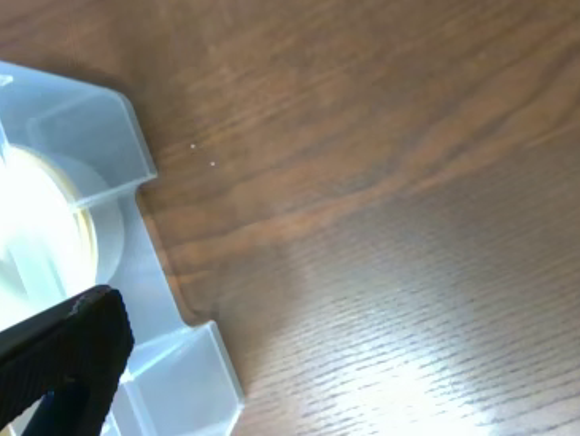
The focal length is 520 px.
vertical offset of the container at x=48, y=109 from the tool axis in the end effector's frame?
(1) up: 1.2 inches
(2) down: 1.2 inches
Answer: 2
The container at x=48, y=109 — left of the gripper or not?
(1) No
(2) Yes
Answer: 2
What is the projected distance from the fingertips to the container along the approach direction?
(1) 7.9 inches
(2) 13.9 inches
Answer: 1
